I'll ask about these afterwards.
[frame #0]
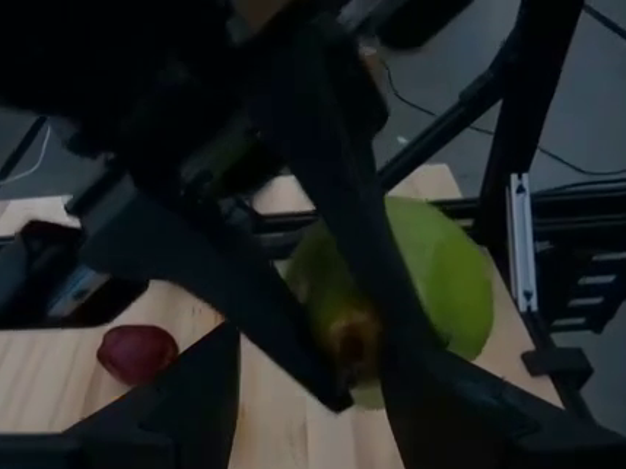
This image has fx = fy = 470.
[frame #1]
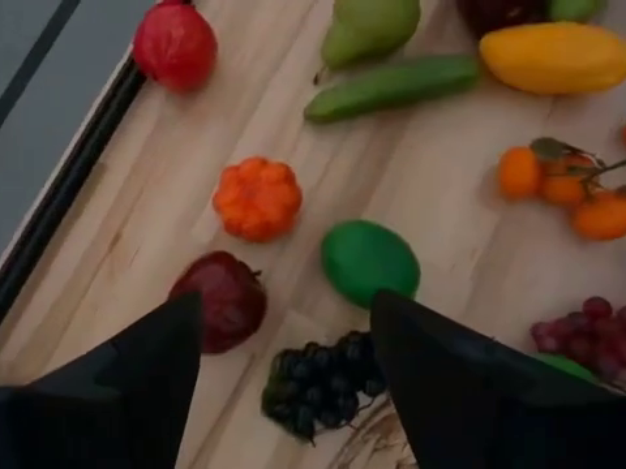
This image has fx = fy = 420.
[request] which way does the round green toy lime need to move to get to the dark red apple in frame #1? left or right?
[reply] Left
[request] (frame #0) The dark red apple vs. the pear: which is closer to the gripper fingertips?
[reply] The pear
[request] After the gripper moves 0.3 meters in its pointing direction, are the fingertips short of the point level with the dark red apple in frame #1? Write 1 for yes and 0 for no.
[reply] 0
